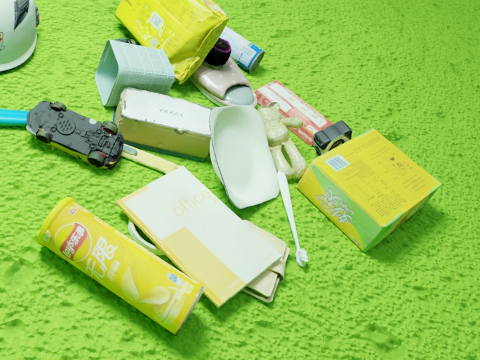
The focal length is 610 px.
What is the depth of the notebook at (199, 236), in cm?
87.4
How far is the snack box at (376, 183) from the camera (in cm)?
105.2
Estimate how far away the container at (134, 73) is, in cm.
106.7
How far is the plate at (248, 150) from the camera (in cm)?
98.6
